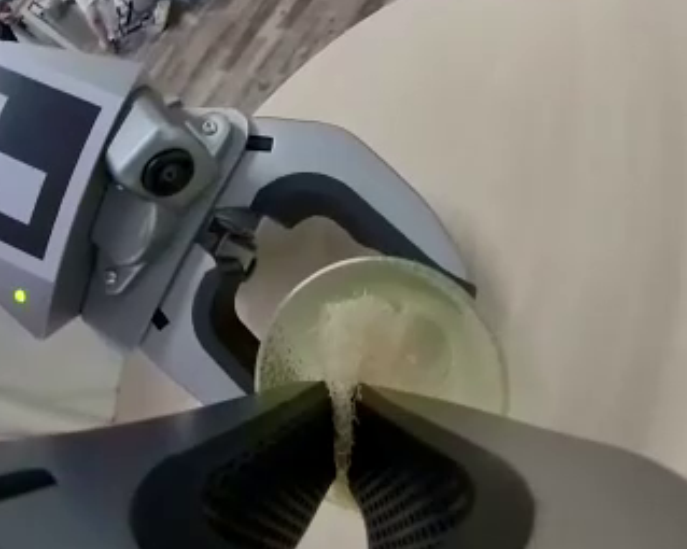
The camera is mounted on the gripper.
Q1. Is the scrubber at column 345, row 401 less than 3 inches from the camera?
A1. No.

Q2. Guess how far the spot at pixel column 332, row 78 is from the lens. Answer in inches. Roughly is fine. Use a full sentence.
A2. The distance between the lens and the spot at pixel column 332, row 78 is 9 inches.

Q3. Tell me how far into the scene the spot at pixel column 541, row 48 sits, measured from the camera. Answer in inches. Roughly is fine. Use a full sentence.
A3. In camera coordinates, the spot at pixel column 541, row 48 has a depth of 7 inches.

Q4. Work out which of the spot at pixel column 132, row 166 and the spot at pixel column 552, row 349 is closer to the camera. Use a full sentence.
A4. Measured from the camera, the closer of the spot at pixel column 132, row 166 and the spot at pixel column 552, row 349 is the spot at pixel column 132, row 166.

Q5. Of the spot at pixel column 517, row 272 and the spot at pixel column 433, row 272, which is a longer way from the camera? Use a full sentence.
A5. Depth comparison of the spot at pixel column 517, row 272 and the spot at pixel column 433, row 272: the farther is the spot at pixel column 517, row 272.

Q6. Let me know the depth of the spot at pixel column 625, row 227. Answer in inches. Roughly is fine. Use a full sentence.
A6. The camera sees the spot at pixel column 625, row 227 at a depth of 6 inches.

